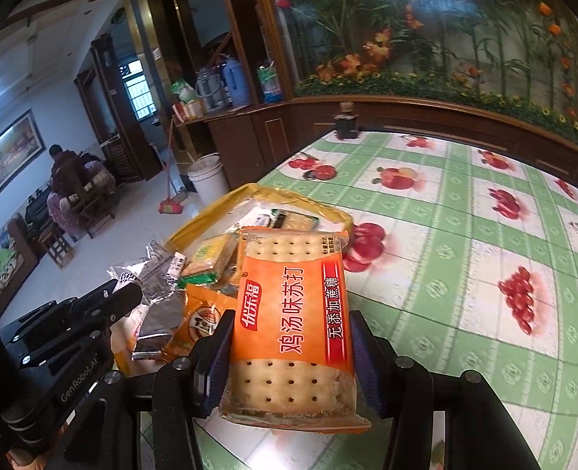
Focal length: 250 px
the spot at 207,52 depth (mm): 1657
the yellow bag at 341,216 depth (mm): 289
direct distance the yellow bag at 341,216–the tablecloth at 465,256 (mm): 162
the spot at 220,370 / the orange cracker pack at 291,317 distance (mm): 40
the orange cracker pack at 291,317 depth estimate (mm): 107
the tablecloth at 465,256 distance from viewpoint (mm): 238
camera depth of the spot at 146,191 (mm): 2876
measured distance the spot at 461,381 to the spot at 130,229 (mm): 2701
